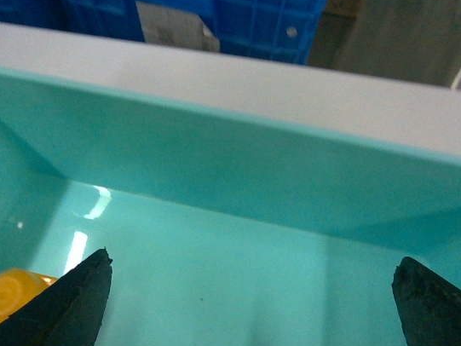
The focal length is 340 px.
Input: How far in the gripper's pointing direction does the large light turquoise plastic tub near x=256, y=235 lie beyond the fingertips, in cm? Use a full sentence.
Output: In the gripper's forward direction, the gap from the tips to the large light turquoise plastic tub near x=256, y=235 measures 11.2 centimetres.
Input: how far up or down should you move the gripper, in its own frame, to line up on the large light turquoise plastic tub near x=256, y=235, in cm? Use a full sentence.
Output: The up/down offset of the large light turquoise plastic tub near x=256, y=235 from the tool axis, in the end effector's frame, is 7.7 centimetres down.
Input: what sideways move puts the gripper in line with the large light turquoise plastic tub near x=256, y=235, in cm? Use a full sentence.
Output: With respect to the gripper tips, the lateral displacement of the large light turquoise plastic tub near x=256, y=235 is 1.3 centimetres to the right.
